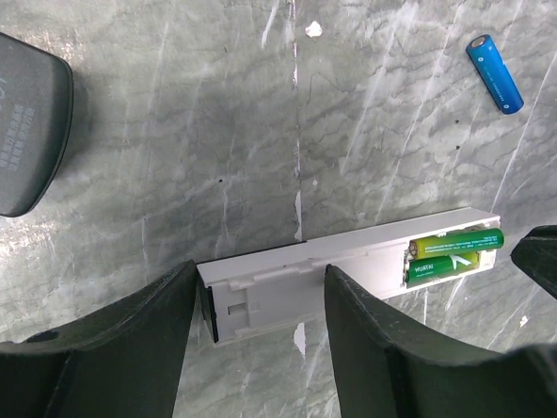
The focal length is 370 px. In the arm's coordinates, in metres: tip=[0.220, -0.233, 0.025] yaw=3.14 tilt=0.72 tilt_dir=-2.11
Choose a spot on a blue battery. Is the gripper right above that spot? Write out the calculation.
Blue battery: pixel (484, 52)
Spot straight below the gripper: (259, 272)
Offset right in the image ≈ 0.111 m
Offset up in the image ≈ 0.091 m
Image right, in the arm's axes = (cos(yaw), sin(yaw)) = (cos(3.14), sin(3.14)) = (-1.000, 0.002)
Image up, in the arm's axes = (-sin(yaw), cos(yaw)) = (-0.002, -1.000)
Move = offset right · image right + offset up · image up = 0.111 · (-1.000, 0.002) + 0.091 · (-0.002, -1.000) = (-0.111, -0.091) m
Target = tip + move = (0.220, -0.233) + (-0.111, -0.091) = (0.109, -0.324) m
Length of the move = √((-0.111)² + (-0.091)²) = 0.144 m
Lined up (within 0.02 m)? 0.144 ≥ 0.02, so no
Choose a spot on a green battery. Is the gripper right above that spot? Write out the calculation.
Green battery: pixel (485, 239)
Spot straight below the gripper: (259, 272)
Offset right in the image ≈ 0.106 m
Offset up in the image ≈ 0.006 m
Image right, in the arm's axes = (cos(yaw), sin(yaw)) = (cos(3.14), sin(3.14)) = (-1.000, 0.002)
Image up, in the arm's axes = (-sin(yaw), cos(yaw)) = (-0.002, -1.000)
Move = offset right · image right + offset up · image up = 0.106 · (-1.000, 0.002) + 0.006 · (-0.002, -1.000) = (-0.106, -0.006) m
Target = tip + move = (0.220, -0.233) + (-0.106, -0.006) = (0.114, -0.239) m
Length of the move = √((-0.106)² + (-0.006)²) = 0.106 m
Lined up (within 0.02 m)? 0.106 ≥ 0.02, so no
